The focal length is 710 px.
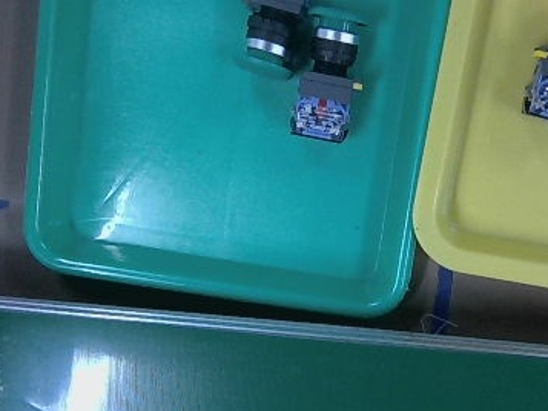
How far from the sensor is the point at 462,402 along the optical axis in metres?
0.402

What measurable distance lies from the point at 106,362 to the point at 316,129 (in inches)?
7.40

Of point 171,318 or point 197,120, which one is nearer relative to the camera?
point 171,318

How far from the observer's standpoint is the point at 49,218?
48.2cm

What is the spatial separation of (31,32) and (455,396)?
1.165 feet

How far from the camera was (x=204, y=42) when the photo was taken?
0.474 meters

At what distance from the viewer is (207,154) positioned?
1.577 ft

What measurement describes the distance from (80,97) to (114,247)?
101 millimetres

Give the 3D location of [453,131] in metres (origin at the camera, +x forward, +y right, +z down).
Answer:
(0.437, 0.111, -0.046)

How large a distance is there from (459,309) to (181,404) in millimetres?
192

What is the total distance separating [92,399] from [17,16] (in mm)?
253

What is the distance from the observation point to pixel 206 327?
1.374 feet

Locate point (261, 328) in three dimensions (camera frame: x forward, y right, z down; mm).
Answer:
(419, -7, 73)

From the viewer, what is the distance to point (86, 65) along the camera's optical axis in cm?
48.4

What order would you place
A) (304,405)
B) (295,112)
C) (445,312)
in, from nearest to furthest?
(304,405), (295,112), (445,312)

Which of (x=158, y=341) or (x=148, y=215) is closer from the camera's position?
(x=158, y=341)

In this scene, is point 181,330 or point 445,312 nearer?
point 181,330

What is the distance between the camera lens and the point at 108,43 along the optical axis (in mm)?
481

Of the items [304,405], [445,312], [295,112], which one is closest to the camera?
[304,405]

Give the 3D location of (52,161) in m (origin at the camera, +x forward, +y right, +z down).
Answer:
(0.479, -0.142, -0.028)

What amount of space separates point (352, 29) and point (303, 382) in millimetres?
213

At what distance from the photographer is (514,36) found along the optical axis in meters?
0.448

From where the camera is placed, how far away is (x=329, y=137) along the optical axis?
441 millimetres
